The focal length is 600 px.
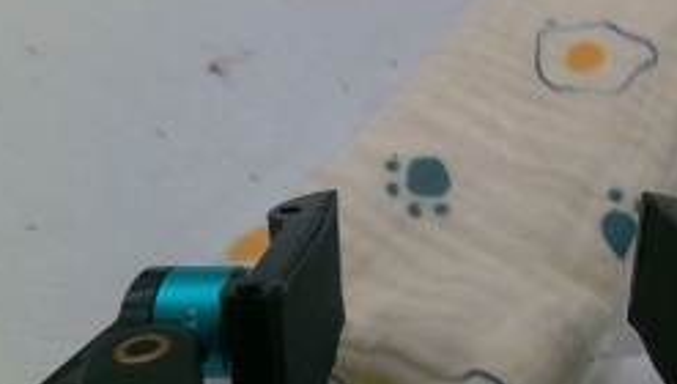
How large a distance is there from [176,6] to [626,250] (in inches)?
6.39

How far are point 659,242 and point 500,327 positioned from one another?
2.8 centimetres

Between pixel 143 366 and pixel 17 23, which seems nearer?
pixel 143 366

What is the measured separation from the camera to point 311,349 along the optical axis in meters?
0.08

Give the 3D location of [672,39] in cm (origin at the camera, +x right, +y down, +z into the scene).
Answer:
(8.3, -3.8, 13.8)

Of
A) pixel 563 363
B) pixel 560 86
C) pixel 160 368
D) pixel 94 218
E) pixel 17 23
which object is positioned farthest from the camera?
pixel 17 23

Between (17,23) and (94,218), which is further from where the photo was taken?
(17,23)

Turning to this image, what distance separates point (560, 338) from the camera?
91 mm

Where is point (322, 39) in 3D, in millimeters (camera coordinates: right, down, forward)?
(-4, -47, 189)

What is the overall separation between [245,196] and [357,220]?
0.05m

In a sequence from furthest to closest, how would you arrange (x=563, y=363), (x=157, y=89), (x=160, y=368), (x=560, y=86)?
(x=157, y=89) > (x=560, y=86) > (x=563, y=363) > (x=160, y=368)

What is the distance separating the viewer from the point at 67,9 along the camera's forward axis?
0.21 meters

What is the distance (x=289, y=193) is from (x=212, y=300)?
3.11 inches

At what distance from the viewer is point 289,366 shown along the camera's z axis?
0.236 feet

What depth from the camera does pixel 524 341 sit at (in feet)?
0.30

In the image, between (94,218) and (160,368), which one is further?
(94,218)

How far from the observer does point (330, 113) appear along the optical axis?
0.560 feet

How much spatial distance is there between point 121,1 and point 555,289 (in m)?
0.17

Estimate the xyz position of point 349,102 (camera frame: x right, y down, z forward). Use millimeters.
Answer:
(4, -25, 172)

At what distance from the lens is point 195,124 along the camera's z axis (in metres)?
0.17

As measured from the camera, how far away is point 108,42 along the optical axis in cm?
19.7

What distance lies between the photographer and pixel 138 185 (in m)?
0.16
